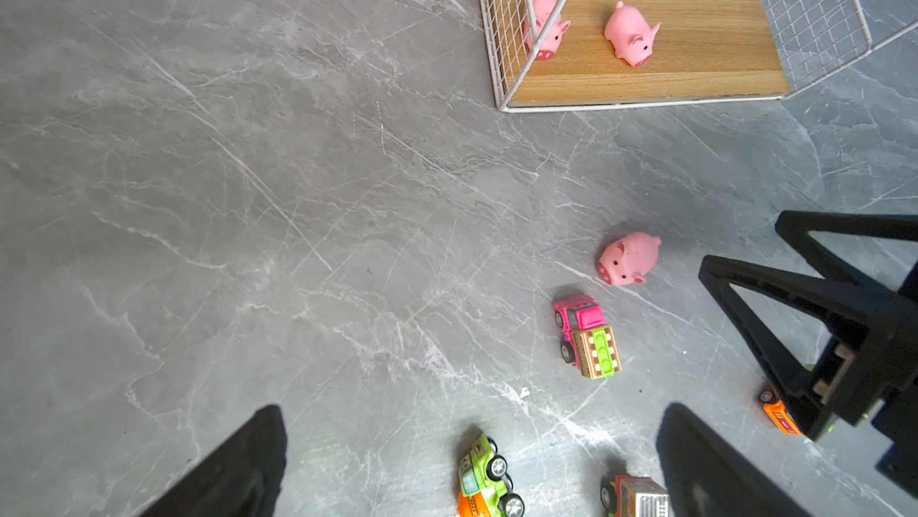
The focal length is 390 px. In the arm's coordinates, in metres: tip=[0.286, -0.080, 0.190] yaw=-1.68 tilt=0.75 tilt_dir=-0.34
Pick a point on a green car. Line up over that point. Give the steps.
Green car: at (491, 508)
Spot straight below the gripper: (416, 359)
Gap right in the image ≈ 0.045 m
Gap up in the image ≈ -0.078 m
Image right, in the arm's axes = (cos(yaw), sin(yaw)) = (cos(-1.68), sin(-1.68)) = (-0.109, -0.994)
Image up, in the arm's axes = (-sin(yaw), cos(yaw)) = (0.994, -0.109)
Move = gap right × image right + gap up × image up = 0.045 × (-0.109, -0.994) + (-0.078) × (0.994, -0.109) = (-0.082, -0.036) m
New position = tip + move = (0.286, -0.080) + (-0.082, -0.036) = (0.204, -0.116) m
Length of the move = √((-0.082)² + (-0.036)²) = 0.090 m
Lined up already (within 0.02 m)? 0.090 ≥ 0.02, so no
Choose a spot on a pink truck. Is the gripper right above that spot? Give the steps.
Pink truck: at (590, 350)
Spot straight below the gripper: (416, 359)
Gap right in the image ≈ 0.112 m
Gap up in the image ≈ 0.005 m
Image right, in the arm's axes = (cos(yaw), sin(yaw)) = (cos(-1.68), sin(-1.68)) = (-0.109, -0.994)
Image up, in the arm's axes = (-sin(yaw), cos(yaw)) = (0.994, -0.109)
Move = gap right × image right + gap up × image up = 0.112 × (-0.109, -0.994) + 0.005 × (0.994, -0.109) = (-0.007, -0.112) m
New position = tip + move = (0.286, -0.080) + (-0.007, -0.112) = (0.279, -0.192) m
Length of the move = √((-0.007)² + (-0.112)²) = 0.112 m
Lined up (within 0.02 m)? 0.112 ≥ 0.02, so no
